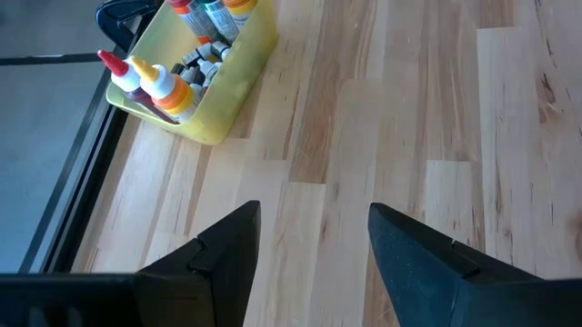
- Distance and direction, both horizontal and vertical, from the gripper's aim to the yellow cap?
- Correction is 0.133 meters left and 0.045 meters up.
- Robot self-check: advance 0.3 meters in gripper direction; still short of the yellow cap? Return a boolean.
- False
